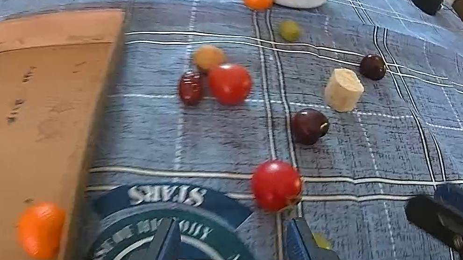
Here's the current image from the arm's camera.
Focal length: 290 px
If you slide a sheet of paper down over the printed photo from its top edge, which of the green fruit seen at x=289, y=29 or the cut pale chunk gets hidden first?
Answer: the green fruit
To crop the dark plum out of the photo while keeping the green fruit seen at x=289, y=29, which edge should you trim from: bottom or top?
Answer: bottom
Once the photo is flipped top to bottom, which side of the frame holds the cut pale chunk, left or right?
Answer: right
If the photo were rotated a quarter turn counterclockwise, would the cut pale chunk end up nearer the bottom or top?
Answer: top
